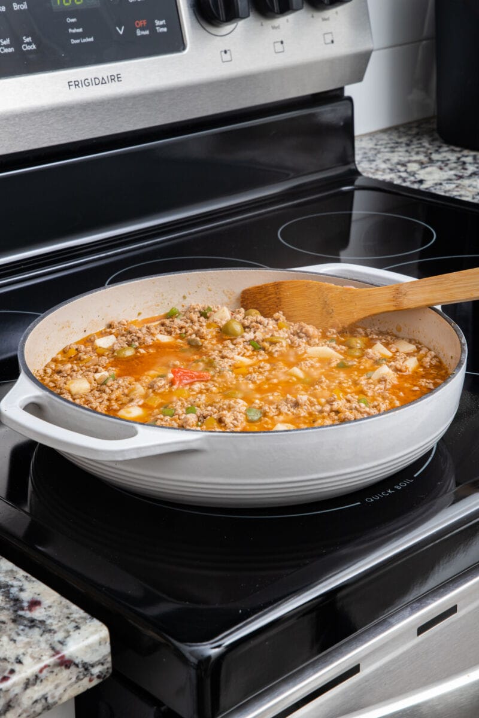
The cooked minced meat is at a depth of 88.6 centimetres.
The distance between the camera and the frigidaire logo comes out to 110.8 centimetres.
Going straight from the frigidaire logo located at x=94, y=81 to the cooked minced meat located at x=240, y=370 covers 35.6 centimetres.
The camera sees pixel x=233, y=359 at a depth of 89.7 centimetres.
